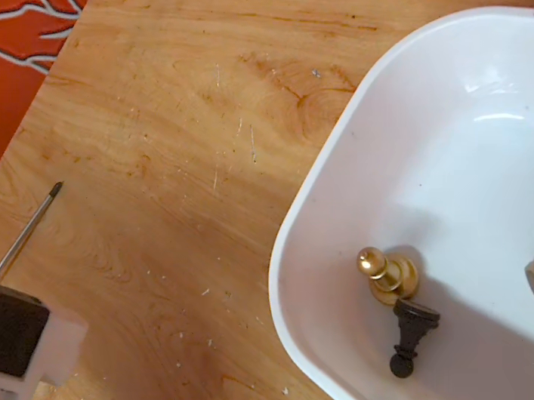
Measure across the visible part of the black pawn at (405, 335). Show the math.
Actual size ≈ 3.2 cm
Edge pixels: (390, 367), (421, 305)
Apparent size = √((421 − 390)² + (367 − 305)²) = 69 px
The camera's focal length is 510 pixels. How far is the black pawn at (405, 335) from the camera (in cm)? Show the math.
Depth = focal length × actual size ÷ apparent size = 510 × 3.2 ÷ 69 = 23.7 cm
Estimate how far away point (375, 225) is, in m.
0.270
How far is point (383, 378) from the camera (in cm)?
25.0
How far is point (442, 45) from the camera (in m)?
0.235
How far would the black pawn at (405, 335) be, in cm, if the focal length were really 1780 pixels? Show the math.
Depth = focal length × actual size ÷ apparent size = 1780 × 3.2 ÷ 69 = 82.6 cm
